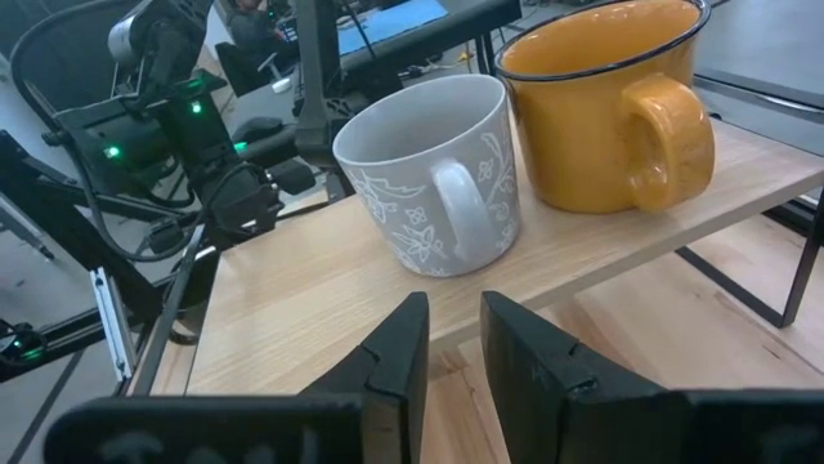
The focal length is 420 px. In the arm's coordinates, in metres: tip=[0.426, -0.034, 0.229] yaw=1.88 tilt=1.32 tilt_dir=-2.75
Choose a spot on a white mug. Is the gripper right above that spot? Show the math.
White mug: at (421, 206)
Where the gripper would land: below the image
Error right in the image ≈ -0.015 m
Error up in the image ≈ 0.104 m
Image right, in the arm's axes = (cos(yaw), sin(yaw)) = (cos(1.88), sin(1.88)) = (-0.304, 0.953)
Image up, in the arm's axes = (-sin(yaw), cos(yaw)) = (-0.953, -0.304)
Move = error right * image right + error up * image up = -0.015 * (-0.304, 0.953) + 0.104 * (-0.953, -0.304) = (-0.095, -0.046) m
Goal = tip + move = (0.426, -0.034) + (-0.095, -0.046) = (0.331, -0.080) m
Length of the move = sqrt((-0.095)^2 + (-0.046)^2) = 0.106 m
Lined up (within 0.02 m)? 0.106 >= 0.02, so no
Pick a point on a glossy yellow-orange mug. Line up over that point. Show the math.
Glossy yellow-orange mug: at (596, 68)
Where the gripper would land: below the image
Error right in the image ≈ 0.081 m
Error up in the image ≈ 0.125 m
Image right, in the arm's axes = (cos(yaw), sin(yaw)) = (cos(1.88), sin(1.88)) = (-0.304, 0.953)
Image up, in the arm's axes = (-sin(yaw), cos(yaw)) = (-0.953, -0.304)
Move = error right * image right + error up * image up = 0.081 * (-0.304, 0.953) + 0.125 * (-0.953, -0.304) = (-0.144, 0.039) m
Goal = tip + move = (0.426, -0.034) + (-0.144, 0.039) = (0.282, 0.005) m
Length of the move = sqrt((-0.144)^2 + 0.039^2) = 0.149 m
Lined up already (within 0.02 m)? 0.149 >= 0.02, so no
